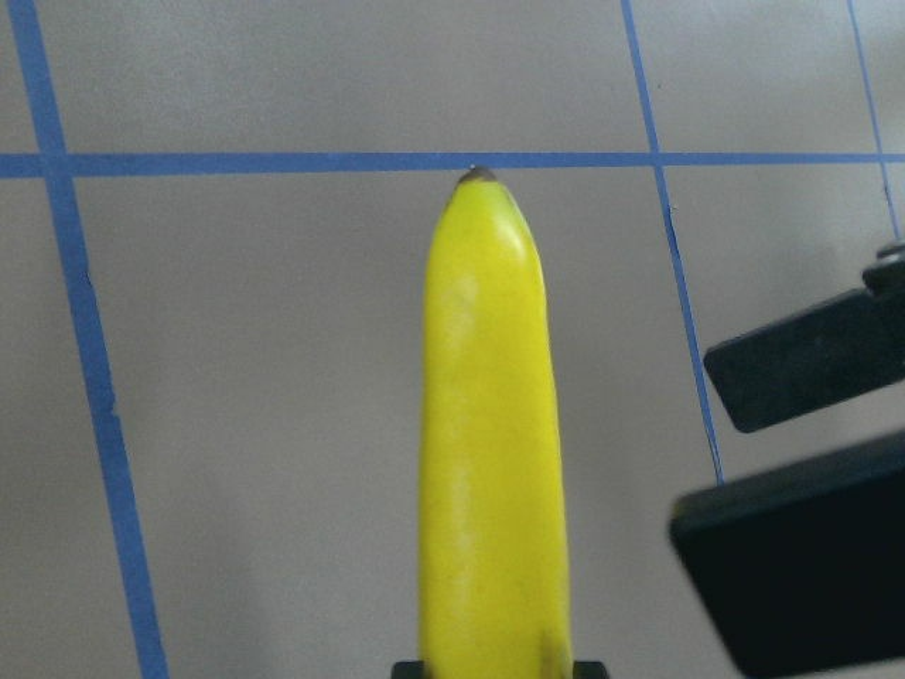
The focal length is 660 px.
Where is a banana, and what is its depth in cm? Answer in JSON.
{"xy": [495, 550], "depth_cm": 15.7}
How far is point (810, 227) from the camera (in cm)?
61.6
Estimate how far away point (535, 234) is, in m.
0.417
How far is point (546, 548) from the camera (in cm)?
16.2
